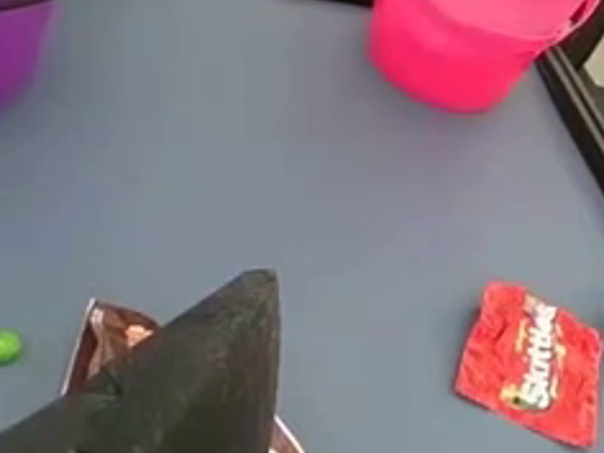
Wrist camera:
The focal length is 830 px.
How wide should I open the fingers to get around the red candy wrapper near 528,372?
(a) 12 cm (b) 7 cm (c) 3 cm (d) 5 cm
b
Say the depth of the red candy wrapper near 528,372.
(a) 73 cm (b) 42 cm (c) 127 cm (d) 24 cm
b
